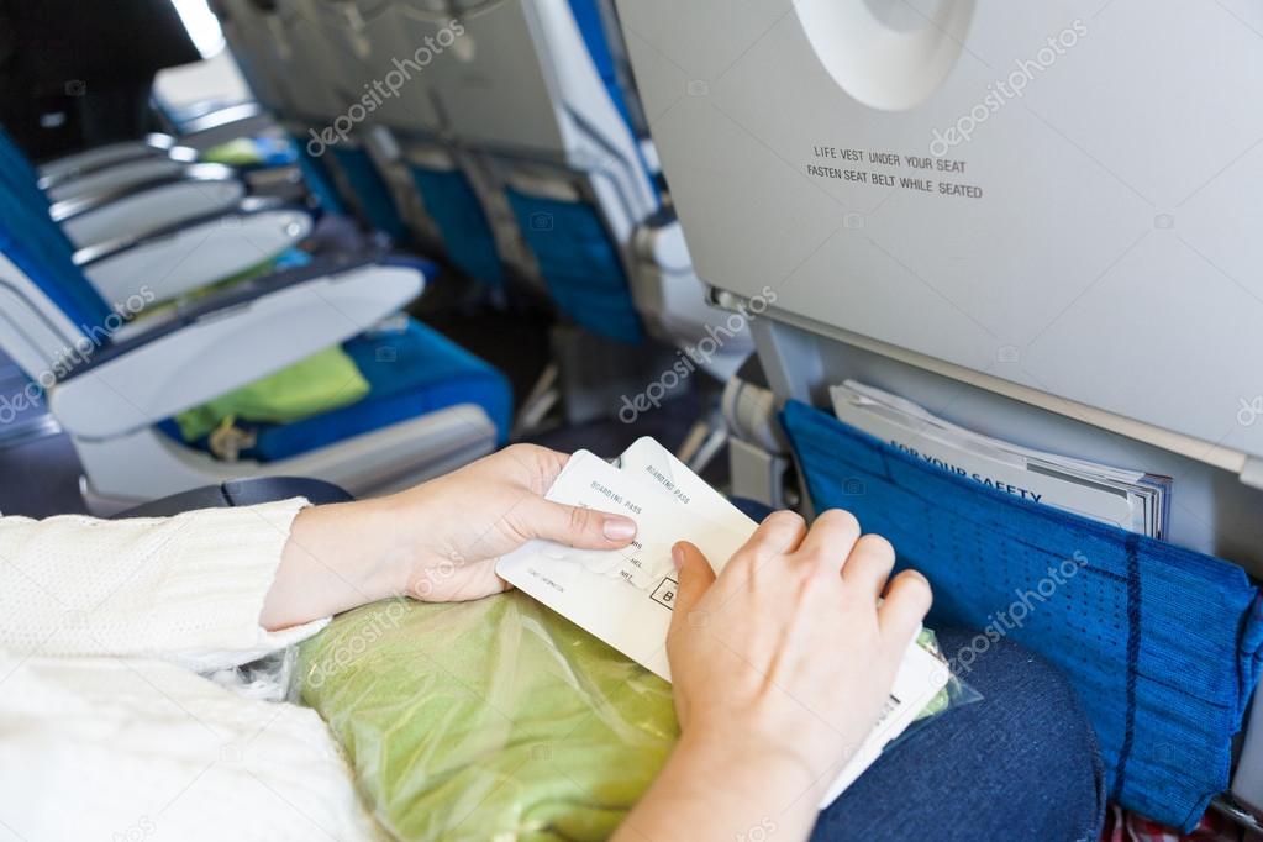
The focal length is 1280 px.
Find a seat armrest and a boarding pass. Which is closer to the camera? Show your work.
Seat armrest: pixel (227, 345), depth ~ 109.3 cm
Boarding pass: pixel (652, 582), depth ~ 61.4 cm
Depths: 61.4 < 109.3
Closer to the camera: boarding pass
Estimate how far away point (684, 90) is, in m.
0.71
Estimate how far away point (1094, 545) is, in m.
0.64
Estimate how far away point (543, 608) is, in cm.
64.0
